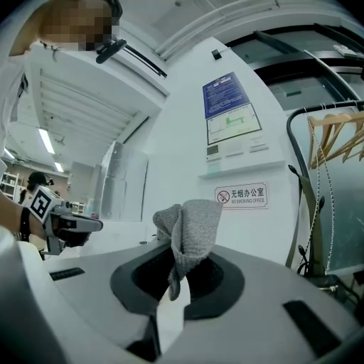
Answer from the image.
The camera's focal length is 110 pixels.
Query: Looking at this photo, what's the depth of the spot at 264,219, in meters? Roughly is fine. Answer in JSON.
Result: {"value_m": 0.37}
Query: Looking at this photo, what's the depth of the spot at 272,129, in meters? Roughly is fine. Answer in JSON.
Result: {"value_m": 0.38}
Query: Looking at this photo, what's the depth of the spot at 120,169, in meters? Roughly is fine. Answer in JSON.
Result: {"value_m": 0.85}
